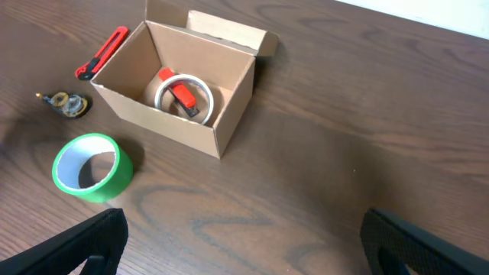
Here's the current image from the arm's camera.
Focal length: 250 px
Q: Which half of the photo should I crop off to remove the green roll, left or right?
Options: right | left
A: left
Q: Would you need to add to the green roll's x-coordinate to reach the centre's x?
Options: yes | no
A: yes
